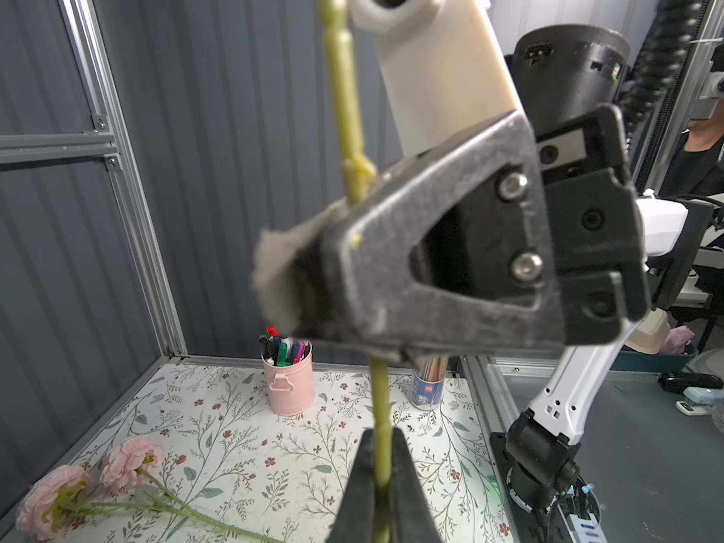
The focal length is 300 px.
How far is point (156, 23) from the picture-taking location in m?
0.539

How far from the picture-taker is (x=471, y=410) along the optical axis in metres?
0.611

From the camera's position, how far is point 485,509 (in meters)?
0.455

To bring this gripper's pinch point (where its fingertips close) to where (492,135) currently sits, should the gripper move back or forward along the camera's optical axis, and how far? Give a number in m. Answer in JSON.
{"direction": "back", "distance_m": 0.027}

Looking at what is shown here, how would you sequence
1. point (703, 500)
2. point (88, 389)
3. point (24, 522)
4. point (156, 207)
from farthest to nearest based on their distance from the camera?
point (156, 207), point (88, 389), point (703, 500), point (24, 522)

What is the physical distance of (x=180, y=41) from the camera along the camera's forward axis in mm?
546

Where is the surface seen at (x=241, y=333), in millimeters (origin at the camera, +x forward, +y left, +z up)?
(774, 293, -143)

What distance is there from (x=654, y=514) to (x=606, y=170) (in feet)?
2.124

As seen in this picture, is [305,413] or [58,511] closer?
[58,511]

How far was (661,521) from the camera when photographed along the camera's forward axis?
1.418 feet

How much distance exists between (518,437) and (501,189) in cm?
45.2

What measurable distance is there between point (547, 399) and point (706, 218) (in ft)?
0.871

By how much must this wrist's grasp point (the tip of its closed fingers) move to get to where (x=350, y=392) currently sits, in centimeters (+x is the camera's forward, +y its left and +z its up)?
(56.1, 2.8, -19.4)

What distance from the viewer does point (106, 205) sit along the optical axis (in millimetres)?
611

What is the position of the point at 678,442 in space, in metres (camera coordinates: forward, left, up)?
(0.544, -0.610, -0.308)

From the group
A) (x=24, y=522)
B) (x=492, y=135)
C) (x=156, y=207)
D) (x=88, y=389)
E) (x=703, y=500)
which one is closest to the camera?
(x=492, y=135)

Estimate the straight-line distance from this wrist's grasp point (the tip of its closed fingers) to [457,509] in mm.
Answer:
484

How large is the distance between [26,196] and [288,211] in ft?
1.249

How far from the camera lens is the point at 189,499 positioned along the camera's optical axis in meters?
0.479

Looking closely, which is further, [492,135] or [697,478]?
[697,478]

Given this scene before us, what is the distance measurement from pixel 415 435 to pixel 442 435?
0.171 feet

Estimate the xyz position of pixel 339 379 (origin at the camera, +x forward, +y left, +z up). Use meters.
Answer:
(0.691, 0.048, -0.229)

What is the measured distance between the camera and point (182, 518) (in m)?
0.457

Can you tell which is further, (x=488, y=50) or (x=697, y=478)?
(x=697, y=478)

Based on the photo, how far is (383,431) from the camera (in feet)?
0.242

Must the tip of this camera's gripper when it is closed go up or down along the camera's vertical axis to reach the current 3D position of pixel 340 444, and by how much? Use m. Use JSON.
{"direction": "down", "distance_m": 0.241}

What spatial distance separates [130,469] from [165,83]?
0.606 metres
